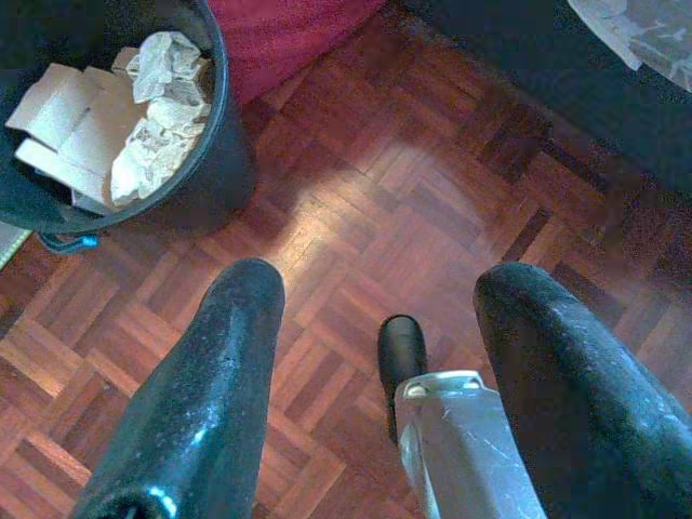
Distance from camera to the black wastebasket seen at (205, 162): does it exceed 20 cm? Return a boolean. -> true
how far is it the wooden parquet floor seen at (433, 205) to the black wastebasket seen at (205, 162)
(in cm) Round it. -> Roughly 36 cm in a straight line.
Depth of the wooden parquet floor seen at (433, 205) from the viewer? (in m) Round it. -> It's roughly 0.67 m from the lens.
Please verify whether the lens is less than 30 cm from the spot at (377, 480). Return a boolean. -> false
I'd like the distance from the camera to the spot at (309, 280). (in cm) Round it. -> That's 66 cm.
